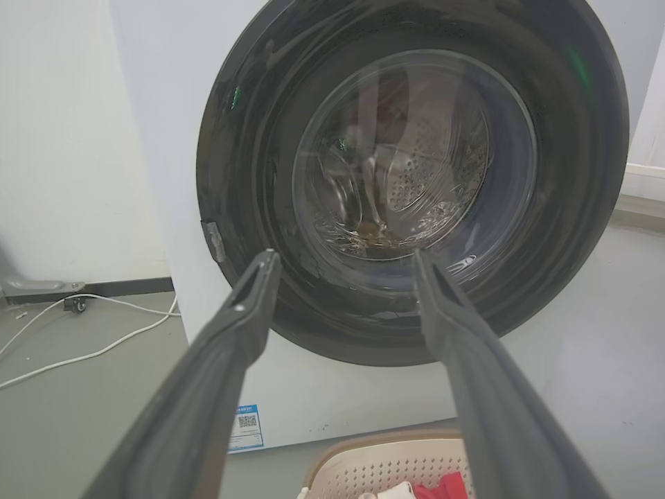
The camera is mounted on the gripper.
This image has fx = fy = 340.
Query: Looking at this photo, would you say the spot at <481, 198> is nearer to the camera than the spot at <550, 42>? Write 1 for yes and 0 for no.
Result: 0
Query: Looking at this photo, would you say the spot at <82, 320> is nearer to the camera than the spot at <274, 382>? Write 1 for yes and 0 for no.
Result: 0
Query: Looking at this photo, would you say the basket at pixel <389, 464> is nearer to the camera than the spot at <150, 296>? Write 1 for yes and 0 for no.
Result: 1
Query: Find the depth of the spot at <448, 78>. Give it in centimetres.
Result: 36.8 cm
Query: Can you estimate how far the basket at pixel <389, 464> is from the spot at <448, 78>? Give it in centimetres.
Result: 52.6 cm
